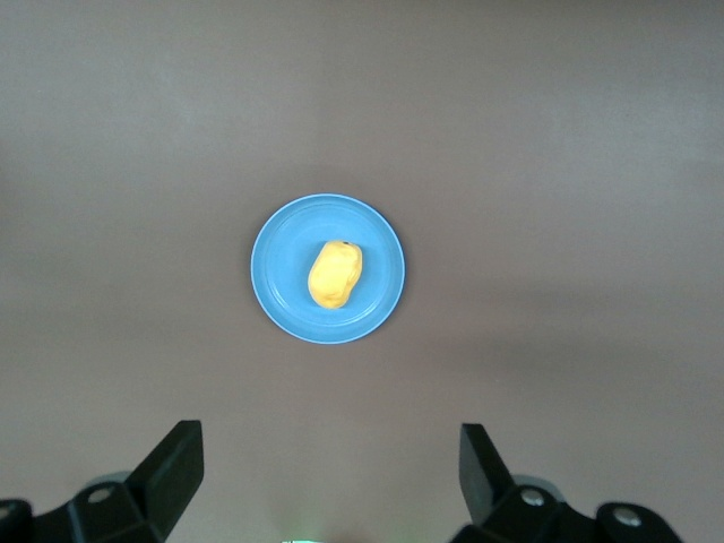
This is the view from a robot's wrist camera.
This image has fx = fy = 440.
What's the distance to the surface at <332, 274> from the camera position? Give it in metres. The surface at <332, 274> is at a depth of 0.540 m.
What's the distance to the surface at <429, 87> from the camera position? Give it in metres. The surface at <429, 87> is at a depth of 0.539 m.
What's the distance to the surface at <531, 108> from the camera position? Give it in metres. The surface at <531, 108> is at a depth of 0.542 m.
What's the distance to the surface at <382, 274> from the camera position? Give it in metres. The surface at <382, 274> is at a depth of 0.578 m.
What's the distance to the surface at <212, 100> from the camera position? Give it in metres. The surface at <212, 100> is at a depth of 0.547 m.
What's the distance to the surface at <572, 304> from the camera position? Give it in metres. The surface at <572, 304> is at a depth of 0.590 m.
